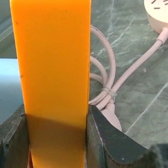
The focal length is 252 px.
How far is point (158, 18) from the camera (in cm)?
31.3
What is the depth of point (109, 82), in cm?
30.1
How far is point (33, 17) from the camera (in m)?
0.097
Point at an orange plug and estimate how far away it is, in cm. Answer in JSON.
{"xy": [51, 45], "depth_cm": 10.4}
